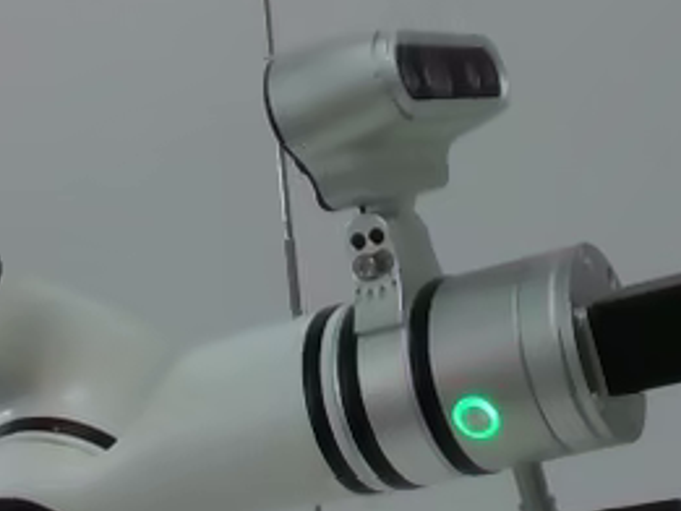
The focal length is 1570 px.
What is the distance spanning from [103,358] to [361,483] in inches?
3.66

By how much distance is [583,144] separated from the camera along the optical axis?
2.733 ft

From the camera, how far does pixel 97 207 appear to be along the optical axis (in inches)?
32.15

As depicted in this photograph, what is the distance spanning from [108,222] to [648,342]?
0.44m

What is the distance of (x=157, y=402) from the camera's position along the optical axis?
495 mm

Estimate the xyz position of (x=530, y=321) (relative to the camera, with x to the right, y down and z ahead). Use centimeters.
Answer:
(5.3, 1.9, 44.2)

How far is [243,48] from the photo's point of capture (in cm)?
81.5

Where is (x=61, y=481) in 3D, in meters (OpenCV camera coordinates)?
(-0.084, 0.068, 0.488)

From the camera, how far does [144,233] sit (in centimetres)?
81.9

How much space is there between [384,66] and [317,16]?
1.248ft

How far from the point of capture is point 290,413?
47.2 centimetres

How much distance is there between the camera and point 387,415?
45.9 cm

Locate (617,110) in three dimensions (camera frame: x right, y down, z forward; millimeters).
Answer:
(147, -77, 834)

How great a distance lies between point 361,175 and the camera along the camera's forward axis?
46.2 cm

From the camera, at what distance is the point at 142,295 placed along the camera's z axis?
823mm

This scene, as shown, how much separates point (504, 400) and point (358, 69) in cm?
10.2
